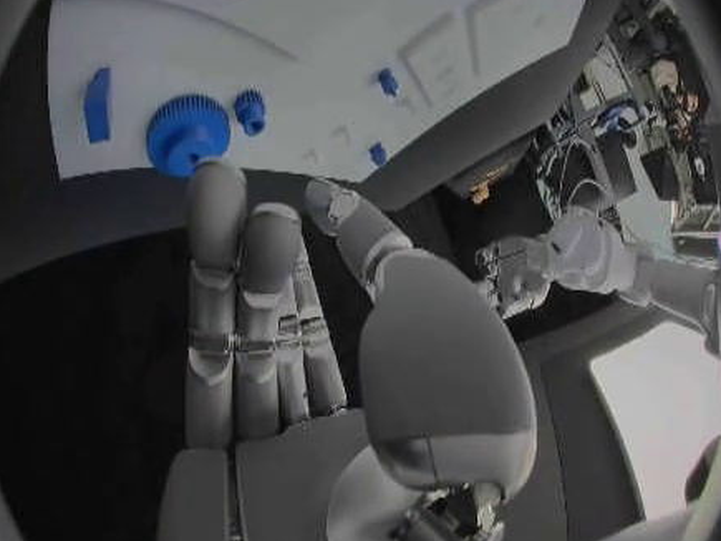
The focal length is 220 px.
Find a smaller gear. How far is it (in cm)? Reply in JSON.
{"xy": [249, 110], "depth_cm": 12.2}
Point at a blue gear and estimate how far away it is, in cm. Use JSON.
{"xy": [183, 135], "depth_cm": 10.6}
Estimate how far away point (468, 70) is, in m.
0.178
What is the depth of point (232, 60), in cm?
9.8
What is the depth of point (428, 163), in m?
0.455
